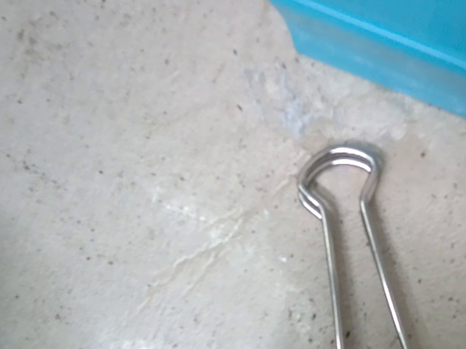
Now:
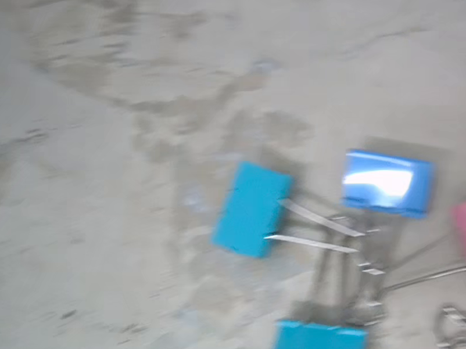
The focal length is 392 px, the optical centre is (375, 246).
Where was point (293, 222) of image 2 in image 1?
out of view
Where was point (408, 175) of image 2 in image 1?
out of view
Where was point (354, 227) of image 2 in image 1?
out of view
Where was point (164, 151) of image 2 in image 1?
out of view
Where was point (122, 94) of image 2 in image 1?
out of view
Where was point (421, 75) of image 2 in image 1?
out of view
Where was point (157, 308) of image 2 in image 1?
out of view
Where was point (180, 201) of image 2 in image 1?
out of view
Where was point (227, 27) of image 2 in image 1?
out of view
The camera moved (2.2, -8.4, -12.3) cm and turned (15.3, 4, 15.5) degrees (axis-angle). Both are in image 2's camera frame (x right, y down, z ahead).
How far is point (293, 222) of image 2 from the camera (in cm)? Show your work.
Same point in image 1: out of view, so can't triangulate
Depth ≈ 25.8 cm
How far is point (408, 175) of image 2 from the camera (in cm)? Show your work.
Same point in image 1: out of view, so can't triangulate
Depth ≈ 23.6 cm
